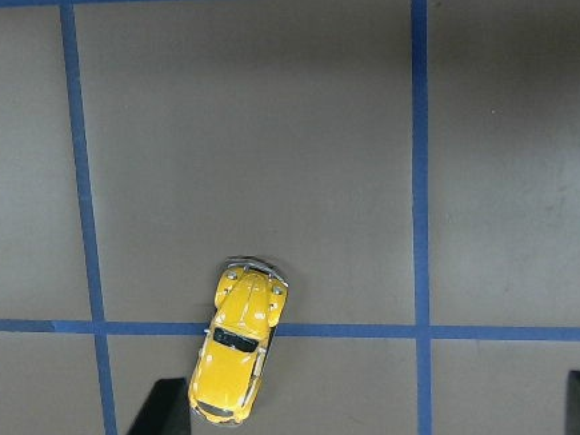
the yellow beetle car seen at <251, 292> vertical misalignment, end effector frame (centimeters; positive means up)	-5.4
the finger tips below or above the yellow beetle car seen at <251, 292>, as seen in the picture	below
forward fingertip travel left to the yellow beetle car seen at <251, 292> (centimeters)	25.6
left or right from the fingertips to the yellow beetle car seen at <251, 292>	left
